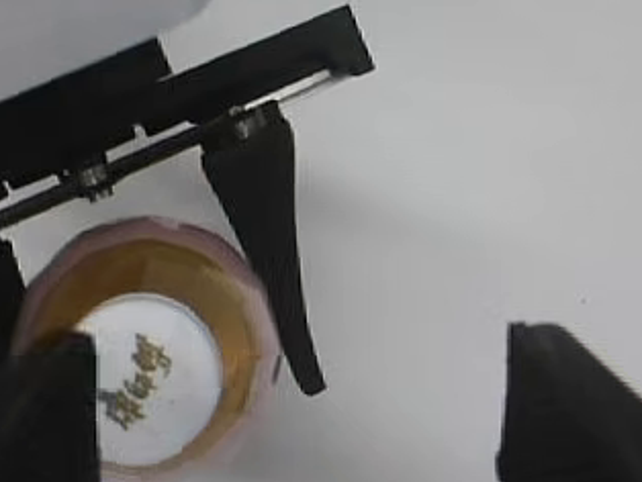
Input: Straight-line distance, the spot at pixel (x=409, y=480) to the small round white screw cap near (x=150, y=384), in cm?
Output: 25.5
Input: If I'm looking through this camera, how far away is the spot at pixel (x=197, y=286), in cm?
Output: 22.0
Input: Could you estimate how far the small round white screw cap near (x=150, y=384) is from the camera, in cm?
Output: 17.5
Input: Check: the spot at pixel (x=162, y=415) nearer than 8 cm to camera? Reply YES or NO.
Output: NO
